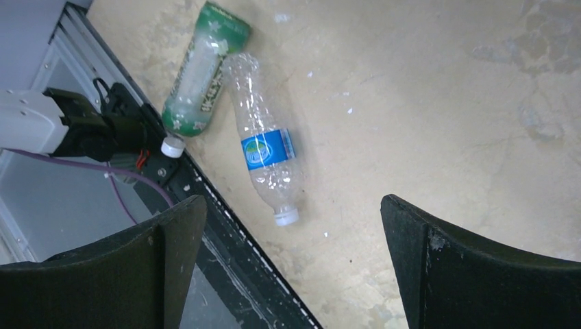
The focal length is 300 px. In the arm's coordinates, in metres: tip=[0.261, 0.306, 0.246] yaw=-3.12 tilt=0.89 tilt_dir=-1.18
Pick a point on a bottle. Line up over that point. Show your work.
Bottle: at (265, 137)
Going straight down, the gripper lands at: (372, 165)
Error right in the picture ~ -0.117 m
Error up in the picture ~ 0.035 m
Picture right, in the arm's axes = (cos(yaw), sin(yaw)) = (cos(-3.12), sin(-3.12)) = (-1.000, -0.022)
Picture up, in the arm's axes = (-sin(yaw), cos(yaw)) = (0.022, -1.000)
Move = error right * picture right + error up * picture up = -0.117 * (-1.000, -0.022) + 0.035 * (0.022, -1.000) = (0.118, -0.032) m
Goal = tip + move = (0.261, 0.306) + (0.118, -0.032) = (0.379, 0.274) m
Length of the move = sqrt(0.118**2 + (-0.032)**2) = 0.122 m
Lined up before moving (within 0.02 m)? 0.122 >= 0.02, so no
